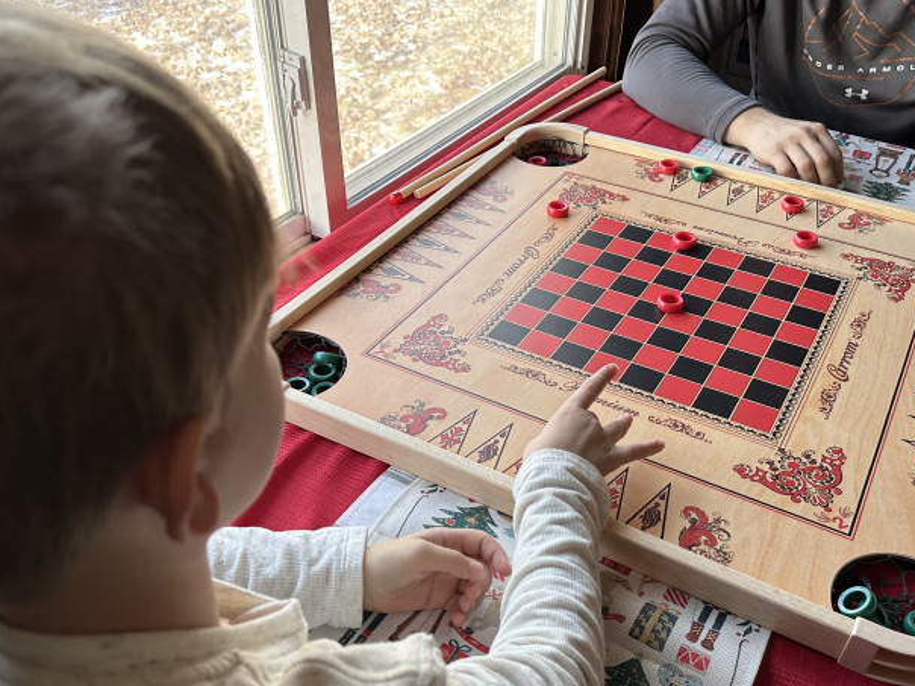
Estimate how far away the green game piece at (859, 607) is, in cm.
75.0
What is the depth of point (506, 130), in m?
1.43
